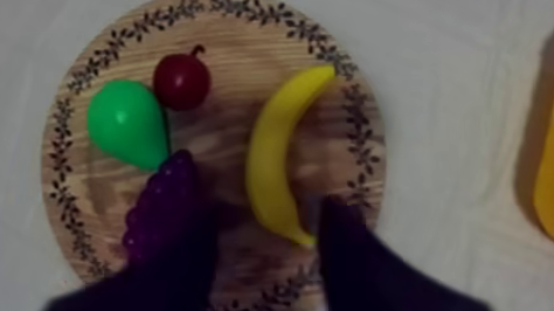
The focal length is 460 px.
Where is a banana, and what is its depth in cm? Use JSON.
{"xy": [274, 202], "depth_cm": 34.5}
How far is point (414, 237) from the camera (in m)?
0.371
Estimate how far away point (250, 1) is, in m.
0.391
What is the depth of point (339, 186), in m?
0.369
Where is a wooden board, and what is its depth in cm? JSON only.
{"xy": [262, 41], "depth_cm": 38.9}
